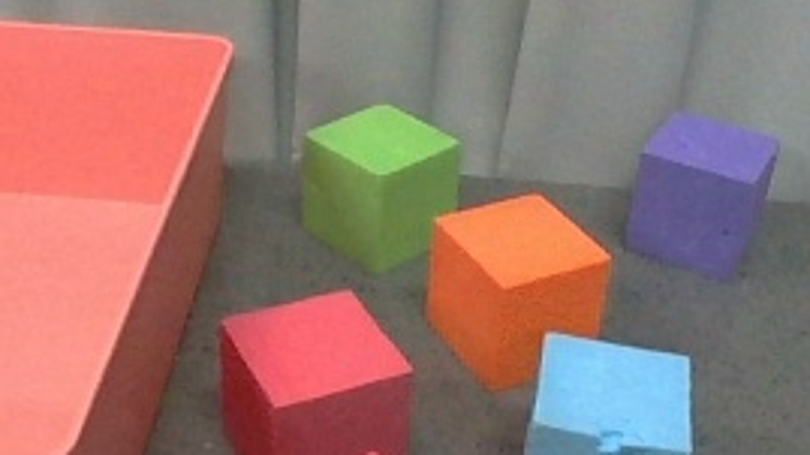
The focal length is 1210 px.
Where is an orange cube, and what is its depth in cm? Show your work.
Pixel: (516, 272)
Edges: (436, 331), (584, 232)
Apparent size = √((584 - 436)² + (331 - 232)²) = 178 px
Real size ≈ 8.6 cm
Distance from the camera = focal length · real size / apparent size = 1210 · 8.6 / 178 = 58.5 cm
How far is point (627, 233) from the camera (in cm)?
67.0
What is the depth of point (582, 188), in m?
0.73
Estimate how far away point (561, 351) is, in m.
0.49
